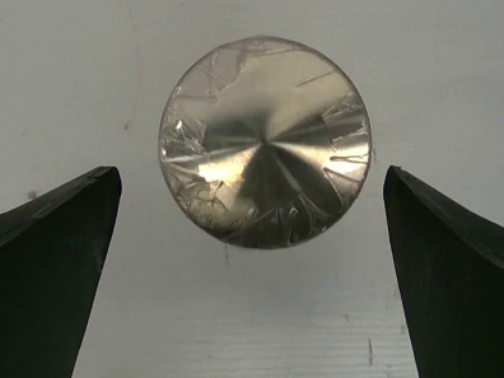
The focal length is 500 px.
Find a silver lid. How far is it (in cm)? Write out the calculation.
Location: (265, 141)
Edge pixels: (189, 68), (339, 218)
Apparent size = sqrt((339 - 189)^2 + (218 - 68)^2) = 212 px
True size ≈ 6.8 cm
Distance = focal length * true size / apparent size = 500 * 6.8 / 212 = 16.0 cm
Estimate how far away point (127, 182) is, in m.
0.312
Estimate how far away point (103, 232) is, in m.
0.136
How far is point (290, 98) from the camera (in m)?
0.158
